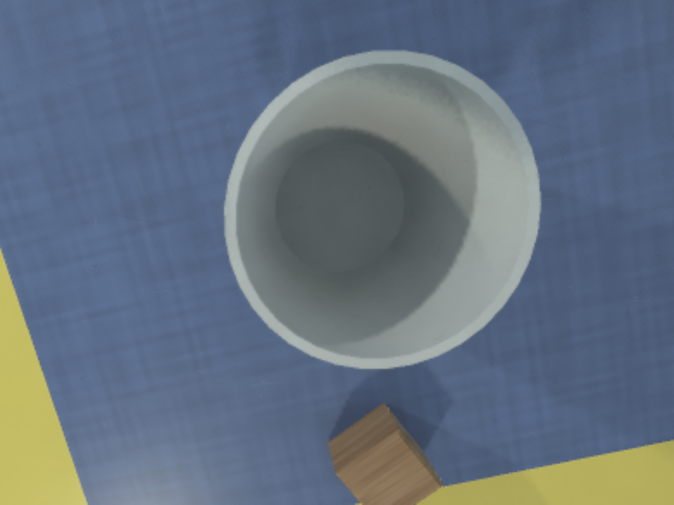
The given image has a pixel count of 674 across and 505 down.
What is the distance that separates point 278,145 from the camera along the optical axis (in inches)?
7.09

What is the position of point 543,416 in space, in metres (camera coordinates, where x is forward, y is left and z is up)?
(0.263, -0.089, -0.073)

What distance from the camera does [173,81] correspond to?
226 millimetres

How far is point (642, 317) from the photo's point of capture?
0.862ft

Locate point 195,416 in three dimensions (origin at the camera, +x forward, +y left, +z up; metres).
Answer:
(0.242, 0.064, -0.073)

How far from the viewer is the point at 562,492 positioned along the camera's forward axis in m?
0.269

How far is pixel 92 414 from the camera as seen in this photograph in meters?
0.236

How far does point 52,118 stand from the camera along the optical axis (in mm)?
221

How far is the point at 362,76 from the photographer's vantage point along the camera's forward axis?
0.159 m

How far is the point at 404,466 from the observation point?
22.4cm

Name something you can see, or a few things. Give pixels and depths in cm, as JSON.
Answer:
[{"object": "cup", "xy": [381, 209], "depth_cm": 23.9}, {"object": "block", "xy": [383, 466], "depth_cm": 22.3}]
